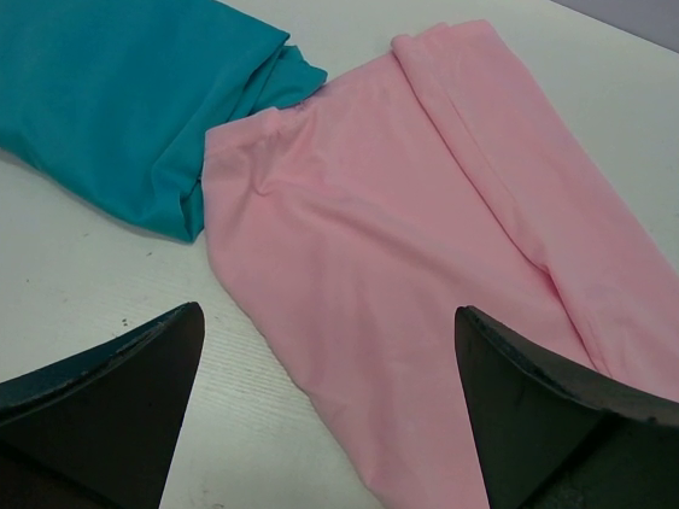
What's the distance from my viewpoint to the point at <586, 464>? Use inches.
About 2.6 in
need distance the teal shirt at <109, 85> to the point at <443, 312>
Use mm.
About 305 mm
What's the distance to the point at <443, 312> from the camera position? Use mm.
About 367 mm
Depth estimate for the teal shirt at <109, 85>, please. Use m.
About 0.354 m
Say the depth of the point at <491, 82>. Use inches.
About 18.0 in
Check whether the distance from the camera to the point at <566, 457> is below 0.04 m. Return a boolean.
False
